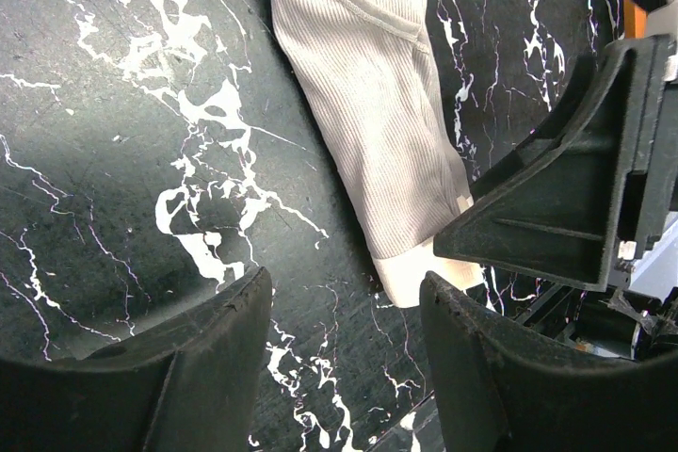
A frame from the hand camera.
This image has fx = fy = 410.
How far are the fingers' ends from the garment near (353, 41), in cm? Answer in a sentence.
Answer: The garment lies roughly 11.7cm from the fingertips.
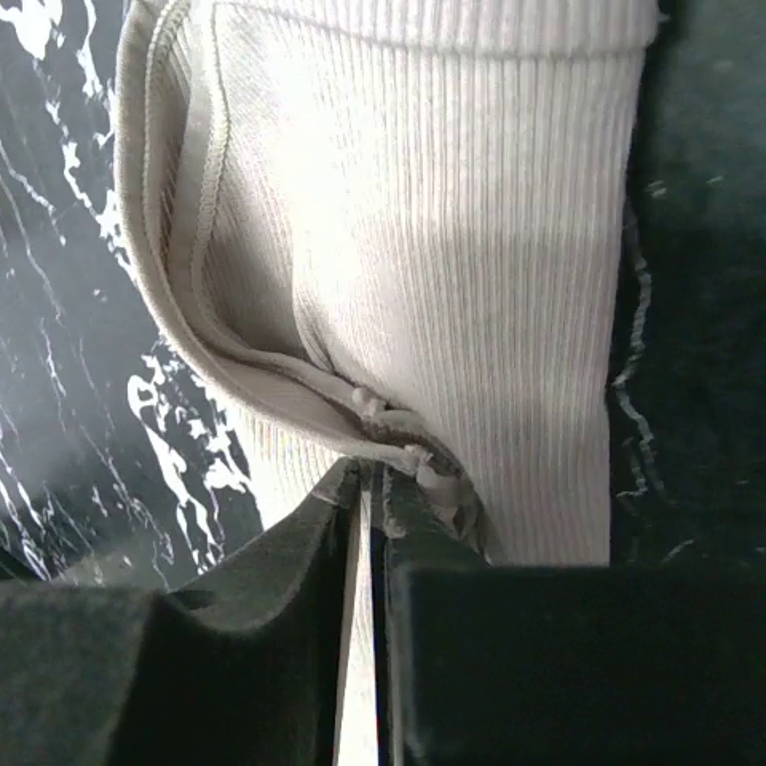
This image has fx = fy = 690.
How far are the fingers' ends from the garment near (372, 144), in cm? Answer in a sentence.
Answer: The garment lies roughly 7.0cm from the fingertips.
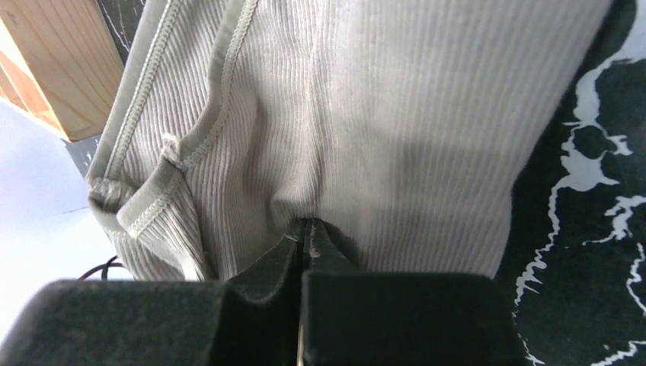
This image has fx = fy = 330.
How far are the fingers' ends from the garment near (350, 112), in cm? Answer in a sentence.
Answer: The garment lies roughly 6.2cm from the fingertips.
